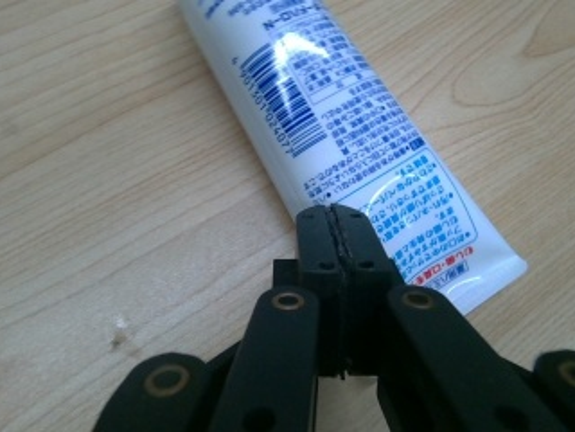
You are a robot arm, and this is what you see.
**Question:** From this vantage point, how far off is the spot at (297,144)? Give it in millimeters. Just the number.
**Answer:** 117

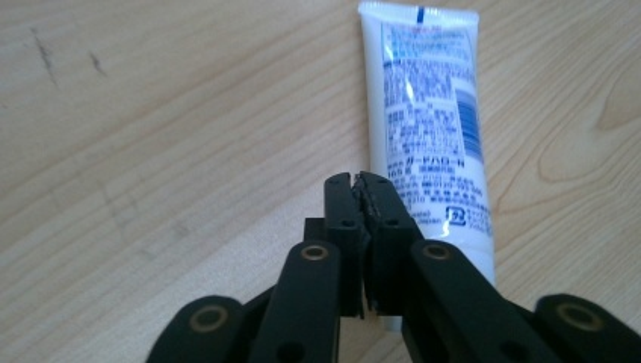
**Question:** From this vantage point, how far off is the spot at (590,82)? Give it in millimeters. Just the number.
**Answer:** 165

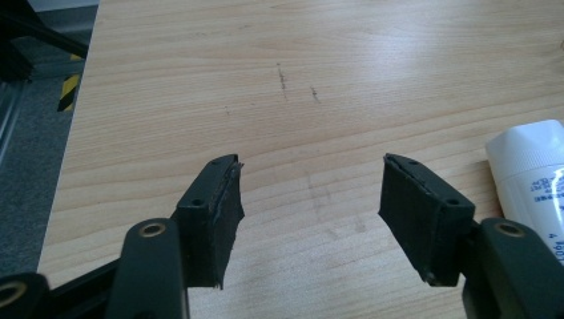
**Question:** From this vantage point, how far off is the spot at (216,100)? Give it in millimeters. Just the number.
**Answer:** 208

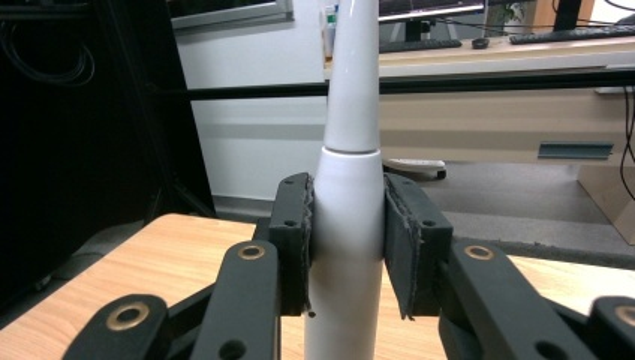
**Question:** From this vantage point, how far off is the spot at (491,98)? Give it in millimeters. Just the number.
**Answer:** 1147

